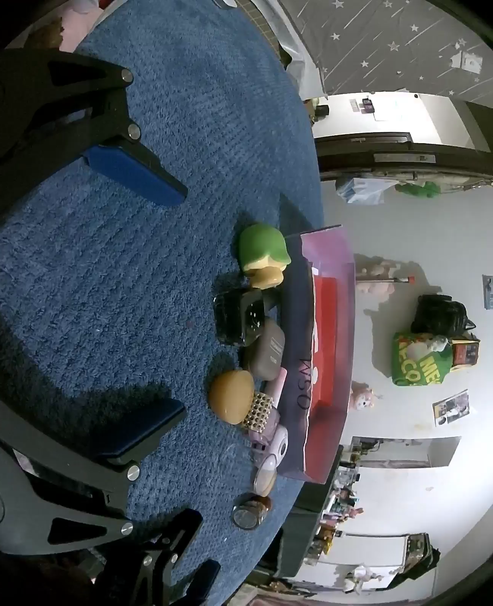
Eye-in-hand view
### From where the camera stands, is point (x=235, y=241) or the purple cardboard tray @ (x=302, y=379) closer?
point (x=235, y=241)

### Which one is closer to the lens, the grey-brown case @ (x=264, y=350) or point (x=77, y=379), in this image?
point (x=77, y=379)

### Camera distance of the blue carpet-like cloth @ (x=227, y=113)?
~15.0 centimetres

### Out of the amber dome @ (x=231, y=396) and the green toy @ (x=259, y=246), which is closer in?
the amber dome

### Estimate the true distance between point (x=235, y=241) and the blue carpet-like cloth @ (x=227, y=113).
~11.6 centimetres

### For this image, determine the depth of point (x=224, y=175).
~15.4 centimetres

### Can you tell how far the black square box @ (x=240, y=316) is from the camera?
~14.1 centimetres

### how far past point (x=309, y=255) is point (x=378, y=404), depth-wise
~90.9 centimetres

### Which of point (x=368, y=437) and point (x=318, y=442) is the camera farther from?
point (x=368, y=437)

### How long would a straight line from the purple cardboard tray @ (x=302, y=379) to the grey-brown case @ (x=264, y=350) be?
~8.1 centimetres

